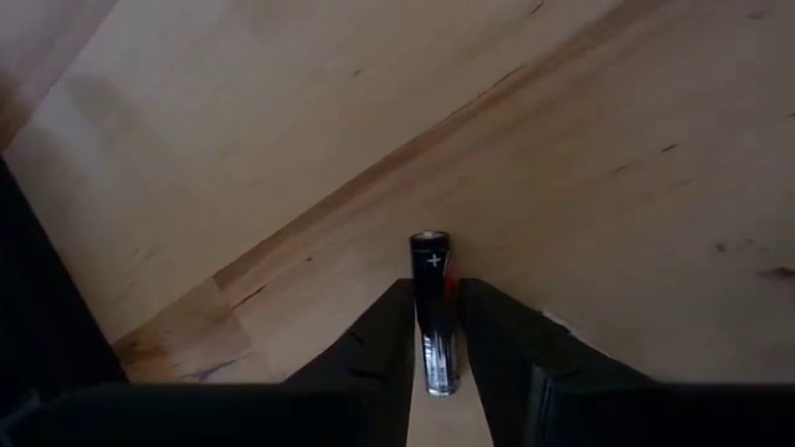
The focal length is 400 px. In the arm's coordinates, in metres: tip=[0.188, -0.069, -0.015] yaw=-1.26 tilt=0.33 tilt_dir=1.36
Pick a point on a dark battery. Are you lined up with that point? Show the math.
Dark battery: at (432, 309)
Going straight down, the gripper lands at: (437, 297)
Offset right in the image: about 0.001 m
Offset up in the image: about 0.000 m
Image right, in the arm's axes = (cos(yaw), sin(yaw)) = (cos(-1.26), sin(-1.26)) = (0.306, -0.952)
Image up, in the arm's axes = (-sin(yaw), cos(yaw)) = (0.952, 0.306)
Move = offset right * image right + offset up * image up = 0.001 * (0.306, -0.952) + 0.000 * (0.952, 0.306) = (0.000, -0.001) m
New position = tip + move = (0.188, -0.069) + (0.000, -0.001) = (0.188, -0.070) m
Distance to move = sqrt(0.000^2 + (-0.001)^2) = 0.001 m
Lined up (within 0.02 m)? 0.001 < 0.02, so yes
